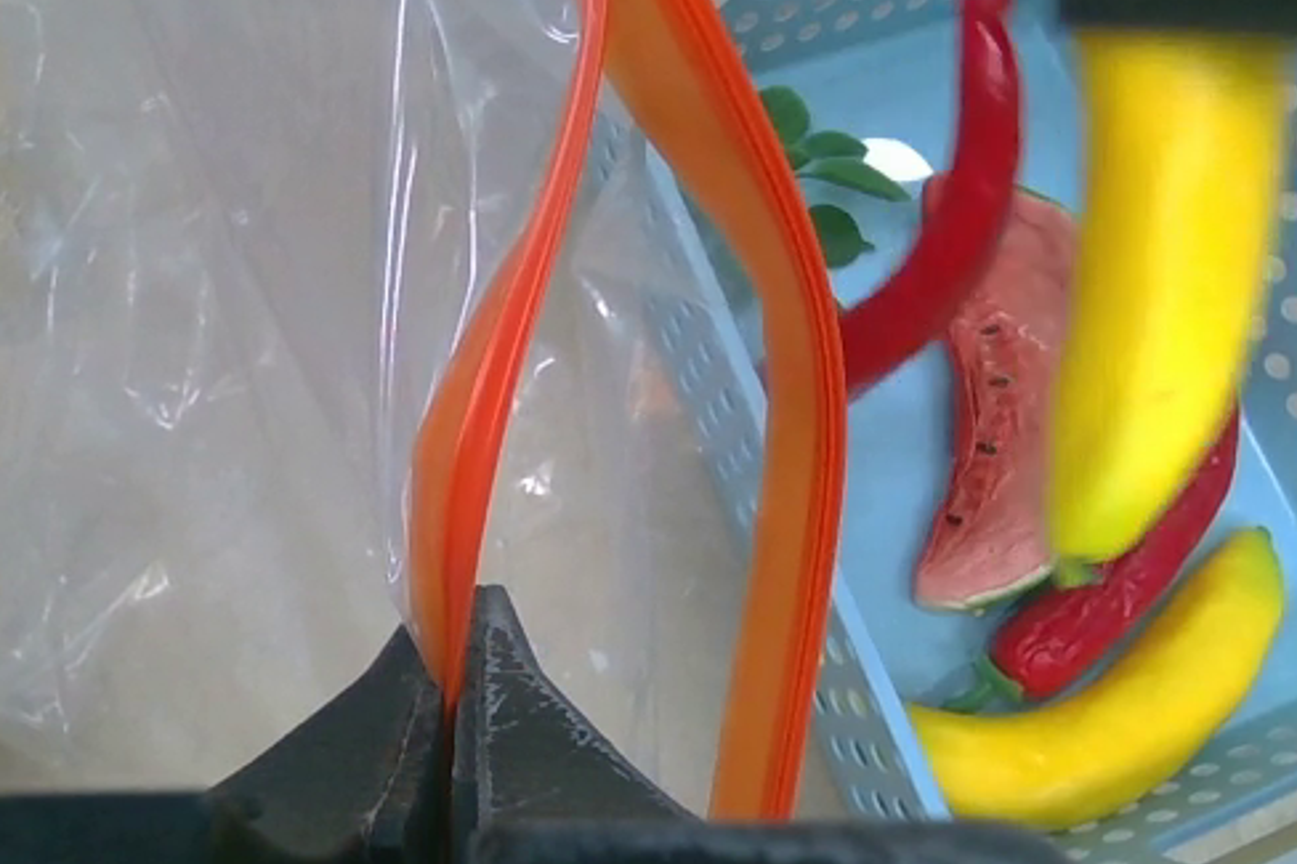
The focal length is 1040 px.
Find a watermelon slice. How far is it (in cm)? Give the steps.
Position in the image: (982, 556)
Edge pixels: (978, 608), (1033, 192)
Apparent span = sqrt((1033 - 978)**2 + (608 - 192)**2) = 420 px
Actual span ~ 14.0 cm
Distance = focal length * actual span / apparent span = 1040 * 14.0 / 420 = 34.7 cm
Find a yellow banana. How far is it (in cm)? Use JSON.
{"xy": [1184, 107], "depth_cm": 19.4}
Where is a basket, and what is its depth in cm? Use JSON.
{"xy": [859, 33], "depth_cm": 37.3}
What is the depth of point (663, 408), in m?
0.345
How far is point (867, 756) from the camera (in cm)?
27.1
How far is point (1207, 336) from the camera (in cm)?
19.5
